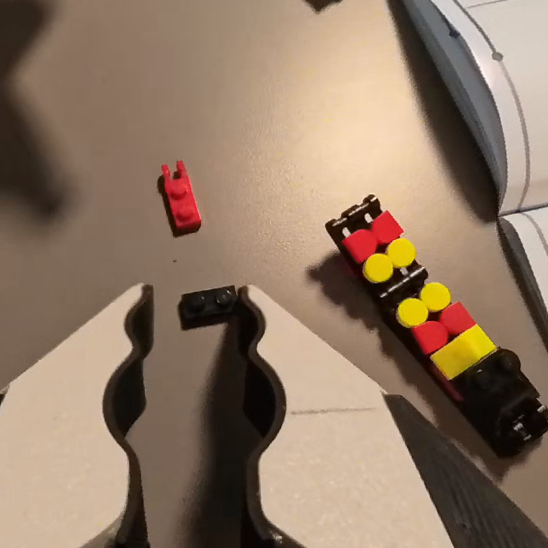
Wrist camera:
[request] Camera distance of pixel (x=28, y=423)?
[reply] 8.1 cm
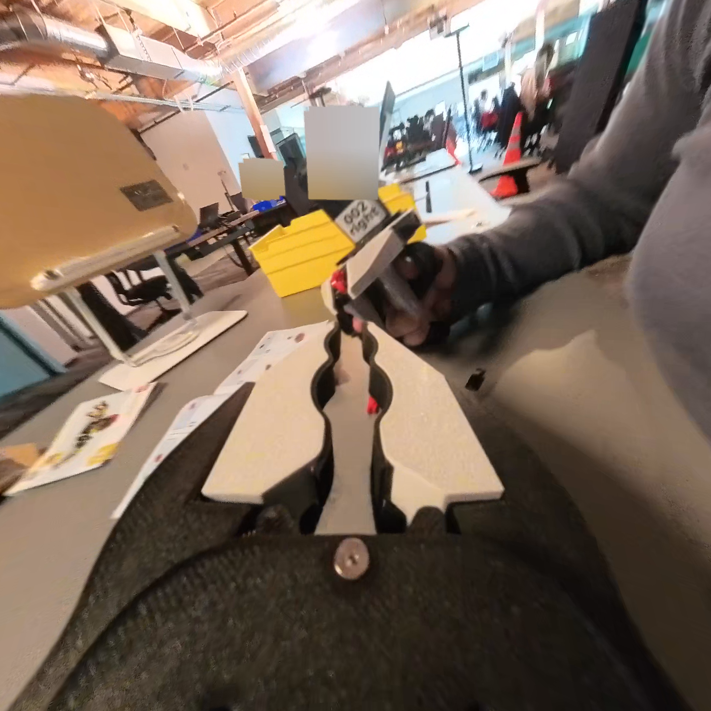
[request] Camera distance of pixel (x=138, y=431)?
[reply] 32.4 cm
